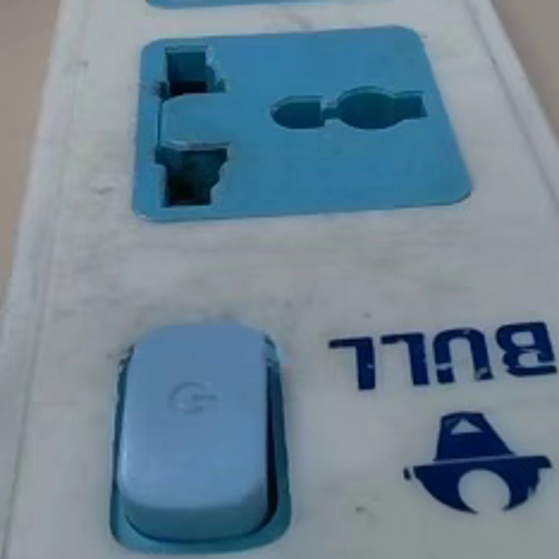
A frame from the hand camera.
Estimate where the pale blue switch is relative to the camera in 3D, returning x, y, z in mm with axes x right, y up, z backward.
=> [-3, -15, -65]
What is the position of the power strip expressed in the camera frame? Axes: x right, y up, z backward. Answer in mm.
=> [8, -4, -80]
